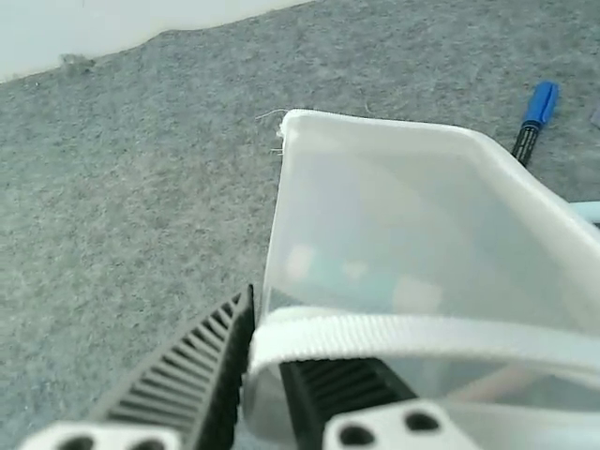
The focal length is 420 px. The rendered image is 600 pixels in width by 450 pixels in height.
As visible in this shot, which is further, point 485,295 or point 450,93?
point 450,93

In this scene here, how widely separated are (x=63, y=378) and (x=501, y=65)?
316 millimetres

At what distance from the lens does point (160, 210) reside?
27.3 cm

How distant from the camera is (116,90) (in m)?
0.349

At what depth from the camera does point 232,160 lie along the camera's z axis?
28.2cm

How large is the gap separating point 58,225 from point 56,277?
0.041m

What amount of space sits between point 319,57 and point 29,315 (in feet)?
0.839

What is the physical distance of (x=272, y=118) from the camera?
0.293 meters

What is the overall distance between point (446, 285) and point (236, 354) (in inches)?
5.09

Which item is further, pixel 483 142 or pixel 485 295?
pixel 483 142

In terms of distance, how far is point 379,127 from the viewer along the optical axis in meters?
0.233

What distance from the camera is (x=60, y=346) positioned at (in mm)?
236

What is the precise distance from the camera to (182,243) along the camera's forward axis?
0.839 feet

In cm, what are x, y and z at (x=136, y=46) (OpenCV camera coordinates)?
(-14.3, -16.0, 37.4)

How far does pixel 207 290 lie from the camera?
0.771 ft

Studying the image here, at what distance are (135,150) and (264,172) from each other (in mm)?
106

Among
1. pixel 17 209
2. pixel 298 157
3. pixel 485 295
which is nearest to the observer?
pixel 485 295

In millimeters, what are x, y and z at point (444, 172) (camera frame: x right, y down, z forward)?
(78, -30, 228)

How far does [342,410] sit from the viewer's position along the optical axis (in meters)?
0.079

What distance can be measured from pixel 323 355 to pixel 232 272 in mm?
153

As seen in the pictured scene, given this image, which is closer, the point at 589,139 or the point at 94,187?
the point at 589,139

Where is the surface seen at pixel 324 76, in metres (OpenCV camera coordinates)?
(0.018, -0.108, 0.301)

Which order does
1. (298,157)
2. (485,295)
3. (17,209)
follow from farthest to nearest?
(17,209), (298,157), (485,295)
